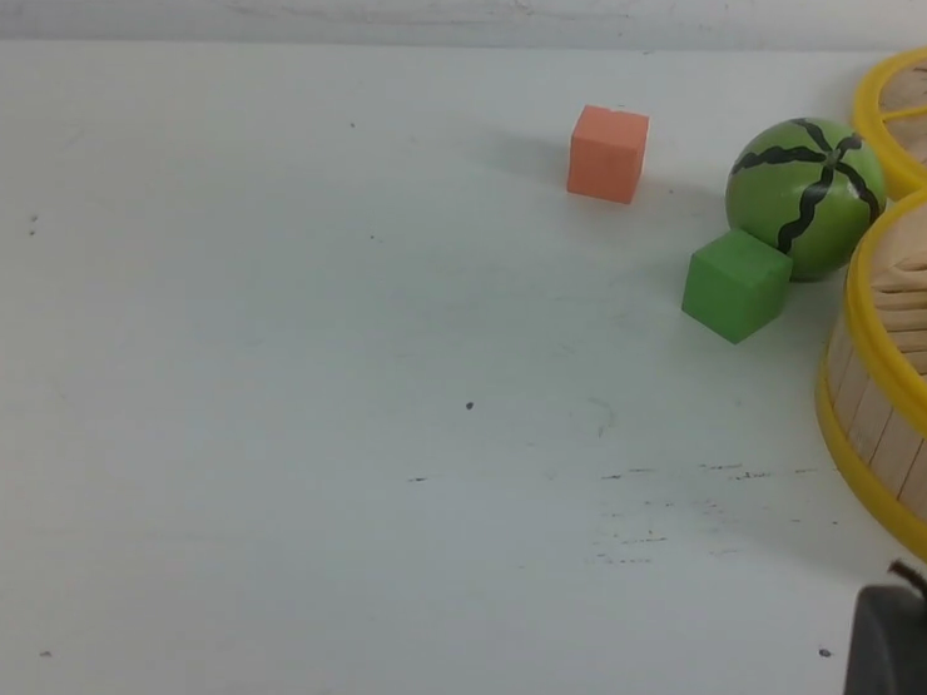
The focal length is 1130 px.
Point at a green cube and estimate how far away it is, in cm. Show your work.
Pixel: (738, 279)
Endpoints: (690, 260), (780, 309)
Apparent span = sqrt((780 - 690)^2 + (309 - 260)^2) = 102 px
Actual span: about 5.0 cm
Depth = focal length * actual span / apparent span = 1130 * 5.0 / 102 = 55.4 cm
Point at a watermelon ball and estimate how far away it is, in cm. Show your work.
Pixel: (804, 192)
Endpoints: (764, 242), (856, 133)
Apparent span = sqrt((856 - 764)^2 + (242 - 133)^2) = 143 px
Actual span: about 7.1 cm
Depth = focal length * actual span / apparent span = 1130 * 7.1 / 143 = 56.1 cm
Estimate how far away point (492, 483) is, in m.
0.449
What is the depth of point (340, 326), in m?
0.515
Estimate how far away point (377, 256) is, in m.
0.557
